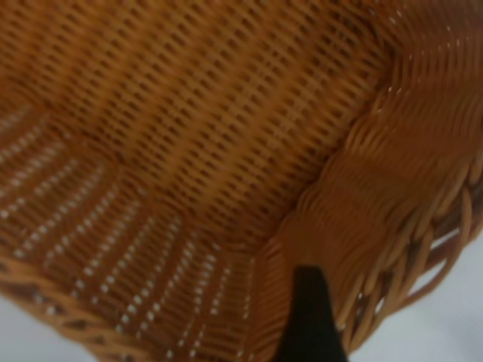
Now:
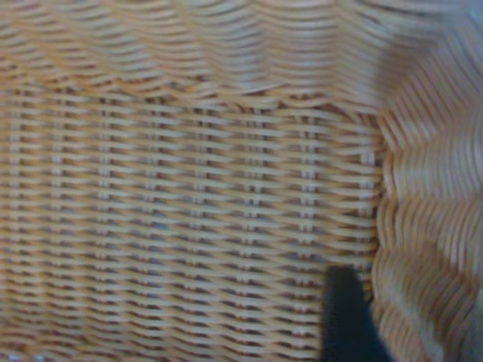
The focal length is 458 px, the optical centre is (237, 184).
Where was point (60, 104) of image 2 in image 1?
out of view
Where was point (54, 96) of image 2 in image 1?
out of view
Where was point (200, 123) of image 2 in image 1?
out of view
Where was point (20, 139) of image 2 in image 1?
out of view
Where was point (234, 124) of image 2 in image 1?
out of view
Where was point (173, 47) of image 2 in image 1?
out of view
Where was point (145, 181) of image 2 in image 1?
out of view
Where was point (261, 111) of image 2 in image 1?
out of view
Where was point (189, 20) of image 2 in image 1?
out of view
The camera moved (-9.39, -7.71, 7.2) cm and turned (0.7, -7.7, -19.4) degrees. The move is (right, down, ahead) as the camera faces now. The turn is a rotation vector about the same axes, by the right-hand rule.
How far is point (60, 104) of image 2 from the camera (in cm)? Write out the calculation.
In image 1: out of view, so can't triangulate
Estimated depth ≈ 22.3 cm
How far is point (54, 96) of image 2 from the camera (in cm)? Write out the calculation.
In image 1: out of view, so can't triangulate
Estimated depth ≈ 22.3 cm
